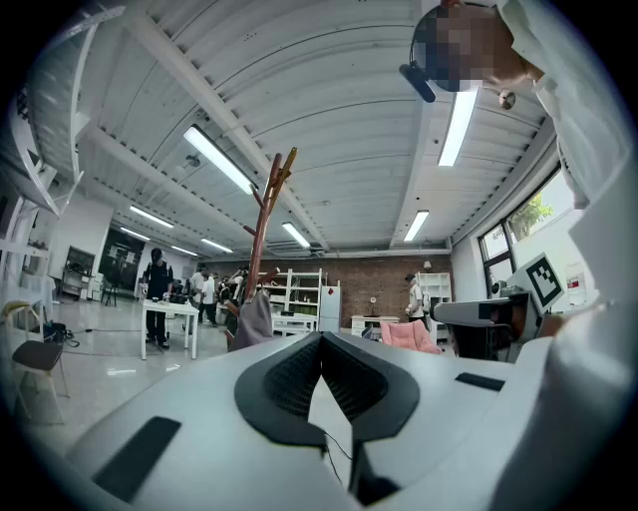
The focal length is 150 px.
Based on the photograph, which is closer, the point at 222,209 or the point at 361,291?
the point at 222,209

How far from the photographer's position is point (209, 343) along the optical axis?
243.2 cm

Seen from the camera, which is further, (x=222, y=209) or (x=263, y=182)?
(x=222, y=209)

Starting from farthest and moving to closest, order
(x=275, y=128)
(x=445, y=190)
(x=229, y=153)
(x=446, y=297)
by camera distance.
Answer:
(x=446, y=297)
(x=445, y=190)
(x=229, y=153)
(x=275, y=128)

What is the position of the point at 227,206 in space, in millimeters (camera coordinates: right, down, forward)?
(-2041, -1131, 2959)

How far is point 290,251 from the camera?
4.789 meters

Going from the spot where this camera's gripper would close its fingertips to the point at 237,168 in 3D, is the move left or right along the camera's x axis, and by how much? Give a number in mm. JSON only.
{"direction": "left", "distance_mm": 1018}

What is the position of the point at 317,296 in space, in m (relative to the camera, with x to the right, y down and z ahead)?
(-0.063, 1.194, 4.394)

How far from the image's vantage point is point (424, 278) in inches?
146.83

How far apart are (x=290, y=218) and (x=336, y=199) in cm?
124.2

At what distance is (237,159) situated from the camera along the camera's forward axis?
1.805 meters

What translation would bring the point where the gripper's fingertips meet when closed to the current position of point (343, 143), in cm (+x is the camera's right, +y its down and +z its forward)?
(28.5, -145.5, 147.9)

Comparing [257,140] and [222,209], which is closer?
[257,140]

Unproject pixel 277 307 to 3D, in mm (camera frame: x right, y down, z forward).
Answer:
(-1261, 1536, 4313)

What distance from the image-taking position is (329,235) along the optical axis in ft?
13.715

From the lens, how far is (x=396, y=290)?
4013mm

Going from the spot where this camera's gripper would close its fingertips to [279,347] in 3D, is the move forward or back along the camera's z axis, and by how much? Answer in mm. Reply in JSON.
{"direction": "back", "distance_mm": 27}

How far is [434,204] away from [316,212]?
2.419 metres

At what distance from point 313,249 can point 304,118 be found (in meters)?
3.499

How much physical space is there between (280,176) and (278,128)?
1.506 m

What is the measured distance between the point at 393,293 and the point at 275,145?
4.371m

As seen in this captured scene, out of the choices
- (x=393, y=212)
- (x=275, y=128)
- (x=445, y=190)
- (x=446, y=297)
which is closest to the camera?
(x=275, y=128)

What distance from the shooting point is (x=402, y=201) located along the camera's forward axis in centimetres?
247.0

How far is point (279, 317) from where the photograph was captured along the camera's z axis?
244.7 cm

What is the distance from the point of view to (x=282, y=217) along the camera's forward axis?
3.386 meters

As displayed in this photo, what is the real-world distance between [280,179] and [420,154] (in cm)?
181.0

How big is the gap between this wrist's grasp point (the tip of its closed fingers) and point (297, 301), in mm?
4491
